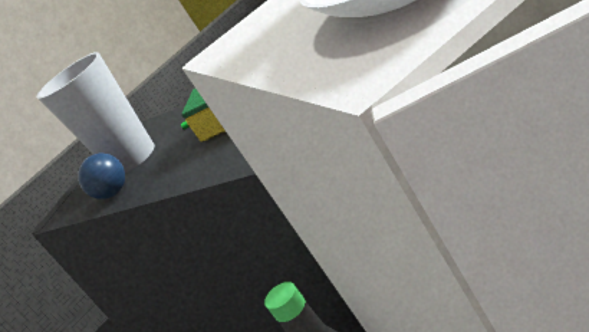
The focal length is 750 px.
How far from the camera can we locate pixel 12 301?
45.86 inches

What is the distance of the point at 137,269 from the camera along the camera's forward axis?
76.7 centimetres

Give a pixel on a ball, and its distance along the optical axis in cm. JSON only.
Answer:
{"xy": [101, 176], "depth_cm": 72.6}

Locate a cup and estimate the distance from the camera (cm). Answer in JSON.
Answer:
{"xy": [96, 111], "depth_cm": 75.0}

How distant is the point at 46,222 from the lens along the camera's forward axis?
800 mm

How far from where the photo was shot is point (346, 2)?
1.242 ft

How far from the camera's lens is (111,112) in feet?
2.491

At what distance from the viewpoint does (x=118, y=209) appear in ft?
2.364

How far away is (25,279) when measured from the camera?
1.175 meters
